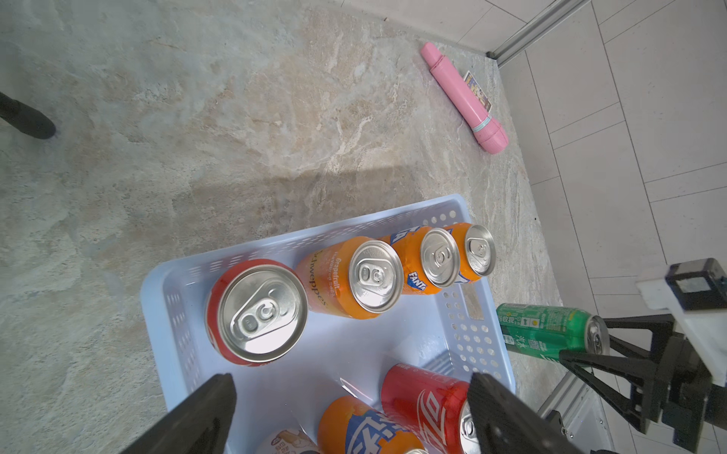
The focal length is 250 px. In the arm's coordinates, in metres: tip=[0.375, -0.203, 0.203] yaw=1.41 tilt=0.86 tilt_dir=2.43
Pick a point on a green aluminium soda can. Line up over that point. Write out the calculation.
Green aluminium soda can: at (541, 330)
Spot straight below the gripper: (292, 352)
Offset right in the image ≈ 0.325 m
Offset up in the image ≈ -0.003 m
Image right, in the arm's axes = (cos(yaw), sin(yaw)) = (cos(1.41), sin(1.41)) = (0.160, 0.987)
Image up, in the arm's axes = (-sin(yaw), cos(yaw)) = (-0.987, 0.160)
Move = offset right × image right + offset up × image up = 0.325 × (0.160, 0.987) + (-0.003) × (-0.987, 0.160) = (0.055, 0.320) m
New position = tip + move = (0.375, -0.203) + (0.055, 0.320) = (0.430, 0.117) m
Length of the move = √(0.055² + 0.320²) = 0.325 m
Lined up to begin with (within 0.02 m)? 0.325 ≥ 0.02, so no
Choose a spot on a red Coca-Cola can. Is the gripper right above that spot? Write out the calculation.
Red Coca-Cola can: at (422, 396)
Spot straight below the gripper: (292, 352)
Offset right in the image ≈ 0.151 m
Offset up in the image ≈ -0.057 m
Image right, in the arm's axes = (cos(yaw), sin(yaw)) = (cos(1.41), sin(1.41)) = (0.160, 0.987)
Image up, in the arm's axes = (-sin(yaw), cos(yaw)) = (-0.987, 0.160)
Move = offset right × image right + offset up × image up = 0.151 × (0.160, 0.987) + (-0.057) × (-0.987, 0.160) = (0.080, 0.140) m
New position = tip + move = (0.375, -0.203) + (0.080, 0.140) = (0.455, -0.063) m
Length of the move = √(0.080² + 0.140²) = 0.161 m
Lined up (within 0.02 m)? 0.161 ≥ 0.02, so no
